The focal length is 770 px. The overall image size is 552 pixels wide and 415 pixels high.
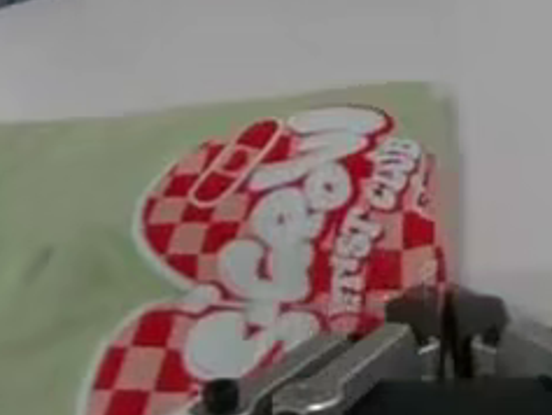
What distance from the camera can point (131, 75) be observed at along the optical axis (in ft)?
1.425

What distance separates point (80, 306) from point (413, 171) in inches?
5.12

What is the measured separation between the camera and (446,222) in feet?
0.857

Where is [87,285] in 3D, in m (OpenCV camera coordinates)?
(-0.067, 0.028, 0.307)

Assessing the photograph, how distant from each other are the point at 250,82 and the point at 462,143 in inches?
5.05

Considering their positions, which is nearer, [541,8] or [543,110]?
[543,110]

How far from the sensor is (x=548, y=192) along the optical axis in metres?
0.248

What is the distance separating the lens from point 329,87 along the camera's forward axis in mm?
342

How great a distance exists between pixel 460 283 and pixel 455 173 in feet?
0.165

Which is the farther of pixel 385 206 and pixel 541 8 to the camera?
pixel 541 8

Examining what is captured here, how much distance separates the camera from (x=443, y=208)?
26.6cm

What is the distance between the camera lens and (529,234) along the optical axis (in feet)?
0.788

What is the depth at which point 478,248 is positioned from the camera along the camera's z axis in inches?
9.70

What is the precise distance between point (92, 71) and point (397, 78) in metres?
0.202

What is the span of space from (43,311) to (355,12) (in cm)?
19.6

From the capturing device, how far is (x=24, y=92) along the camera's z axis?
476 mm

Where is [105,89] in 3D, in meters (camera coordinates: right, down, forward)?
(-0.089, -0.064, 0.437)

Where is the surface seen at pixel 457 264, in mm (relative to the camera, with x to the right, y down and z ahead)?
(59, 19, 246)

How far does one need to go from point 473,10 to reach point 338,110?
83 mm

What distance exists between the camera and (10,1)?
4.507ft
